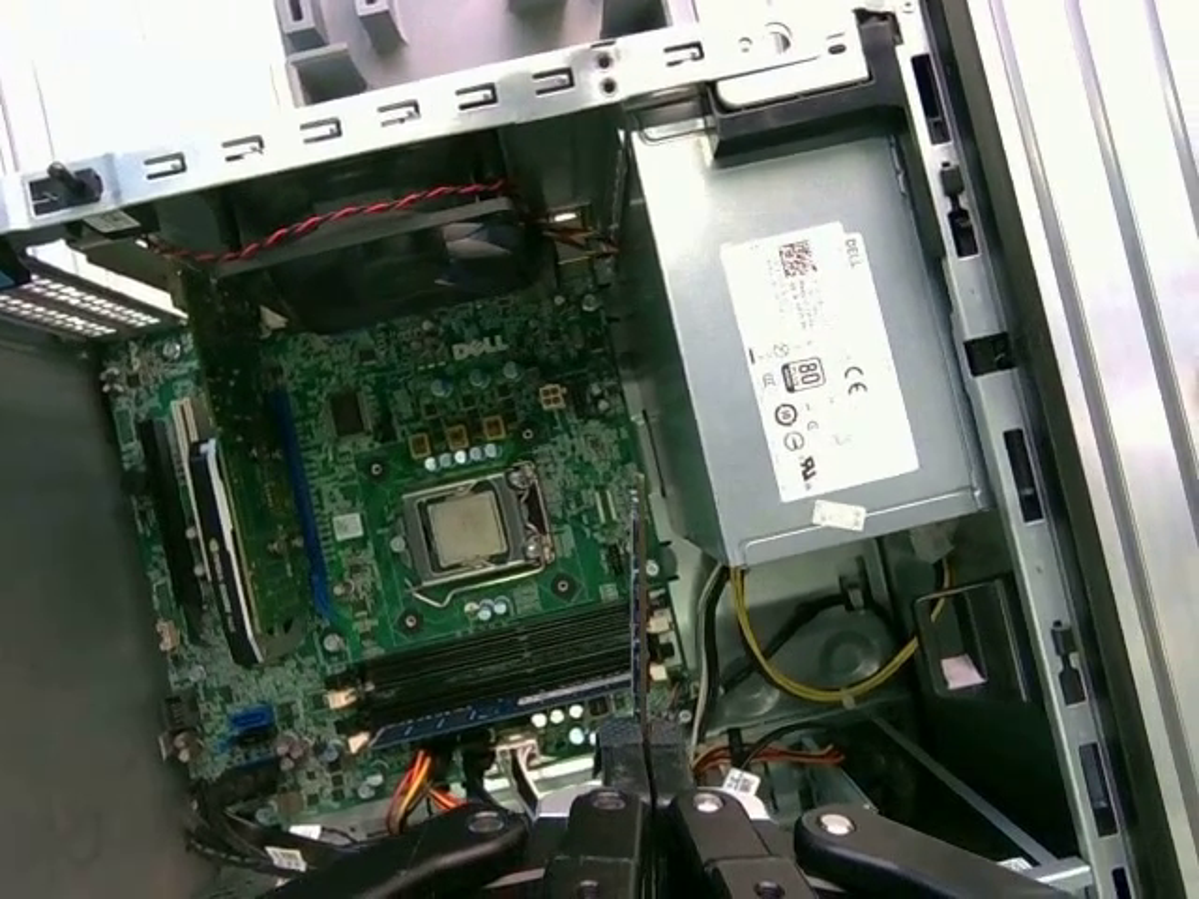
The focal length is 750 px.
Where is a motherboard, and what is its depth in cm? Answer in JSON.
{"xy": [384, 510], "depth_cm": 35.6}
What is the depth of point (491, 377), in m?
0.360
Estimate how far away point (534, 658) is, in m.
0.350
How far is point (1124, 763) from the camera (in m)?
0.206
